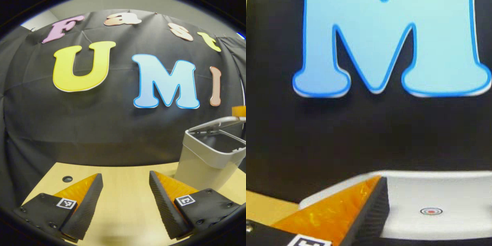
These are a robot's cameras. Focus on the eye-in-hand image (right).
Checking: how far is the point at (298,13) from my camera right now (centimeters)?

Estimated at 41.5 cm.

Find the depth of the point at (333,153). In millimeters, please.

Roughly 522 mm.

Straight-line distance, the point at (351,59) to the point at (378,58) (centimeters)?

Close to 4.9 cm.

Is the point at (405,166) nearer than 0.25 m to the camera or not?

No.

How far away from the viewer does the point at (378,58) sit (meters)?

Depth: 0.399 m.

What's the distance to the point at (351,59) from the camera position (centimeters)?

The depth is 41.6 cm.

